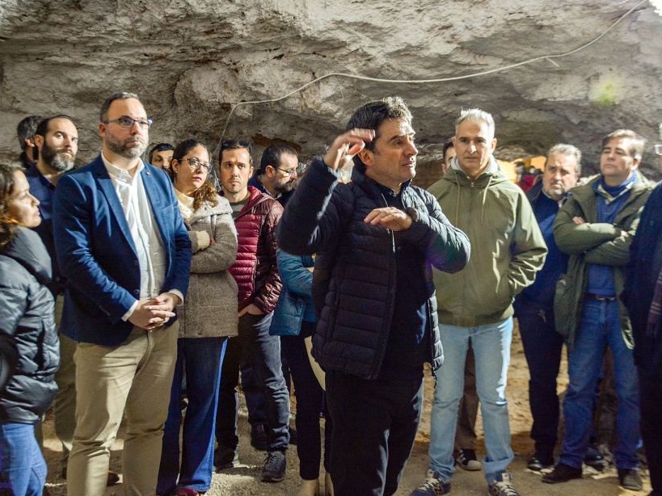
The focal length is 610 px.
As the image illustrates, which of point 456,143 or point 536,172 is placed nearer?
point 456,143

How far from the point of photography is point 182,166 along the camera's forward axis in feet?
12.2

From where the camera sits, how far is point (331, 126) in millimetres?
5410

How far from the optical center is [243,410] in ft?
17.0

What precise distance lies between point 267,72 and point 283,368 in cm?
235

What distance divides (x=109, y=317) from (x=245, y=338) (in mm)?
1233

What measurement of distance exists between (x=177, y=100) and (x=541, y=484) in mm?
4102

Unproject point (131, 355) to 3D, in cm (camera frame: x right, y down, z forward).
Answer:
(-95, 51, 290)

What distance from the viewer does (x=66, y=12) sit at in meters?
4.42

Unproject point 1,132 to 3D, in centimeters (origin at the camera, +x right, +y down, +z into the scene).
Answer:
(-273, -96, 508)

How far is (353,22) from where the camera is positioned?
14.9 ft

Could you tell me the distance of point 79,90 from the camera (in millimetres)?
5009

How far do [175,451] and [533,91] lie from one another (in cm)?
378

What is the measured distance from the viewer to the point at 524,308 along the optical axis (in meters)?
4.27

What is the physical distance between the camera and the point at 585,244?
3.90 meters

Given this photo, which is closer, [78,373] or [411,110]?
[78,373]

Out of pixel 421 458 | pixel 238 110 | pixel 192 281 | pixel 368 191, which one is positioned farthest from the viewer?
pixel 238 110

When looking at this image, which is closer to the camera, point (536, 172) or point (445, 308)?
point (445, 308)

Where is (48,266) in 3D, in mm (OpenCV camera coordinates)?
(-1178, 79, 2553)

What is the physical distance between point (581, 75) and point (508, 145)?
1618 mm

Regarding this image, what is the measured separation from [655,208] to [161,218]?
8.92 feet

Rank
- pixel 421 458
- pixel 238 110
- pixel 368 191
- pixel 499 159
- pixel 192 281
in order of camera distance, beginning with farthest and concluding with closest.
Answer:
pixel 499 159 → pixel 238 110 → pixel 421 458 → pixel 192 281 → pixel 368 191

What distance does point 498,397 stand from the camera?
3613 mm
